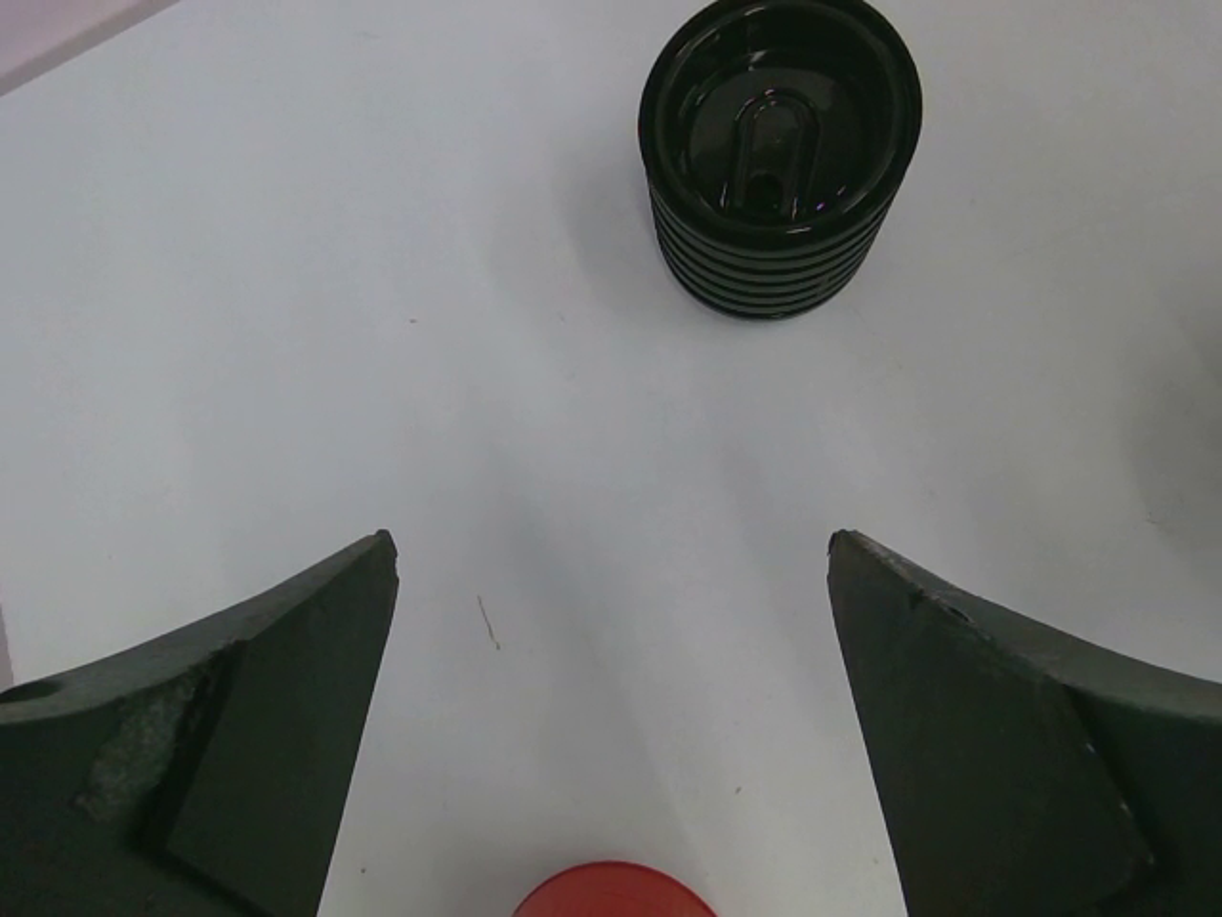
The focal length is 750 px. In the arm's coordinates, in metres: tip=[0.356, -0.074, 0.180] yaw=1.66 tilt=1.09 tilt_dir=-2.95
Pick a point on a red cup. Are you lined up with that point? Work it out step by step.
Red cup: pixel (600, 889)
Going straight down, the gripper lands at: (698, 585)
Offset right in the image ≈ -0.042 m
Offset up in the image ≈ -0.119 m
Image right, in the arm's axes = (cos(yaw), sin(yaw)) = (cos(1.66), sin(1.66)) = (-0.089, 0.996)
Image up, in the arm's axes = (-sin(yaw), cos(yaw)) = (-0.996, -0.089)
Move = offset right × image right + offset up × image up = -0.042 × (-0.089, 0.996) + (-0.119) × (-0.996, -0.089) = (0.122, -0.031) m
Target = tip + move = (0.356, -0.074) + (0.122, -0.031) = (0.478, -0.105) m
Distance to move = √(0.122² + (-0.031)²) = 0.126 m
Lined up (within 0.02 m)? 0.126 ≥ 0.02, so no
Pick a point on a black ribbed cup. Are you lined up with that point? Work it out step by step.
Black ribbed cup: pixel (783, 104)
Going straight down, the gripper lands at: (698, 585)
Offset right in the image ≈ 0.043 m
Offset up in the image ≈ 0.164 m
Image right, in the arm's axes = (cos(yaw), sin(yaw)) = (cos(1.66), sin(1.66)) = (-0.089, 0.996)
Image up, in the arm's axes = (-sin(yaw), cos(yaw)) = (-0.996, -0.089)
Move = offset right × image right + offset up × image up = 0.043 × (-0.089, 0.996) + 0.164 × (-0.996, -0.089) = (-0.167, 0.028) m
Target = tip + move = (0.356, -0.074) + (-0.167, 0.028) = (0.189, -0.046) m
Distance to move = √((-0.167)² + 0.028²) = 0.169 m
Lined up (within 0.02 m)? 0.169 ≥ 0.02, so no
